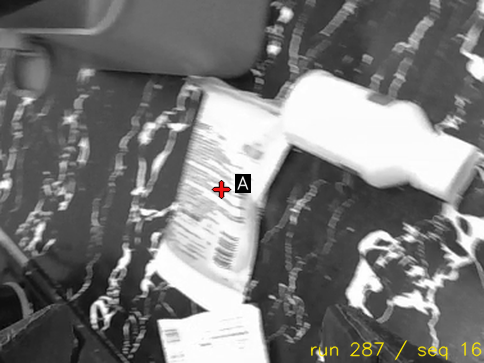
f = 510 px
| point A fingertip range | 19.7 centimetres |
